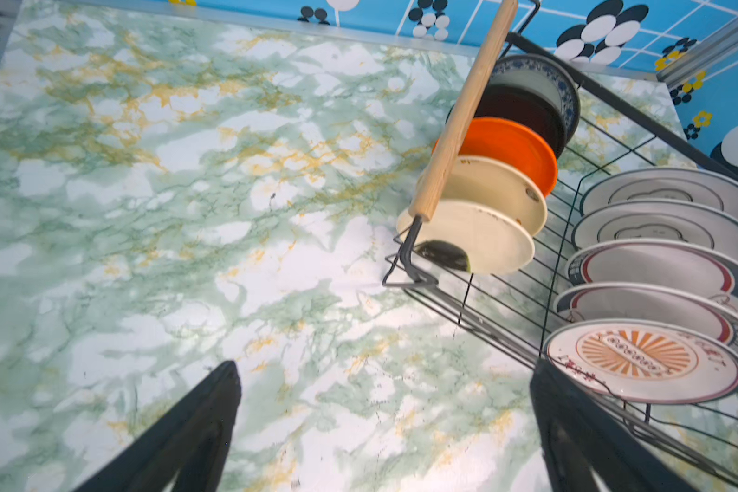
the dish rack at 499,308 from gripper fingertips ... 38.2 centimeters
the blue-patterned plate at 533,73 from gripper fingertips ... 40.6 centimeters
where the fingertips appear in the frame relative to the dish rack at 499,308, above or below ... below
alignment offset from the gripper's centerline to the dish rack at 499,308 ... 16.5 centimeters right, then 22.9 centimeters down
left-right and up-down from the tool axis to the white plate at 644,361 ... 29.9 centimeters right, then 22.3 centimeters down
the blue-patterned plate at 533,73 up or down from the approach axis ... up
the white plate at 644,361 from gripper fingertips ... 41.1 centimeters
